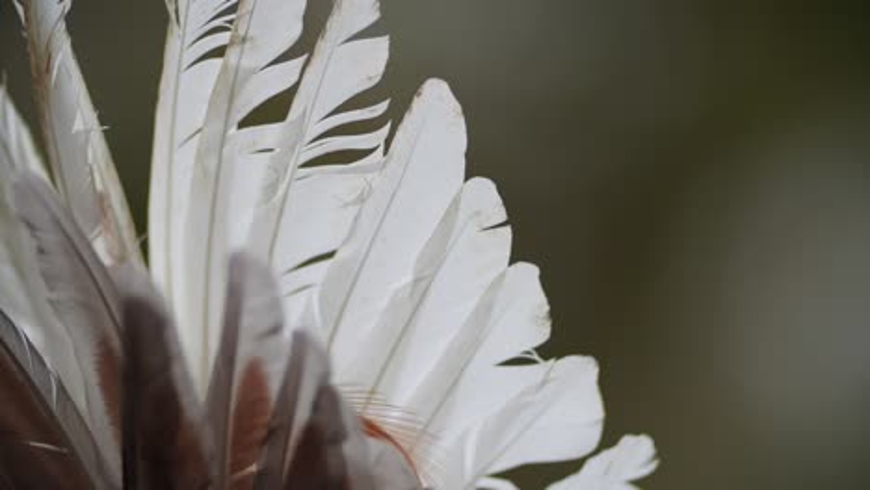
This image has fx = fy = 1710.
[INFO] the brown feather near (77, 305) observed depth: 21.6 inches
